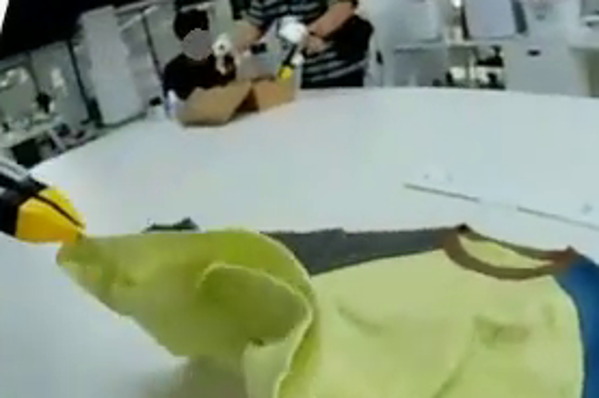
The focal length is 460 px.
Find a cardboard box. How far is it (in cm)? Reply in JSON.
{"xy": [213, 107], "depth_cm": 137.5}
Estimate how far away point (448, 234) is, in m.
0.465
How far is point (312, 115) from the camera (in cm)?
114.1
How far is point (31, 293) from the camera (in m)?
0.584
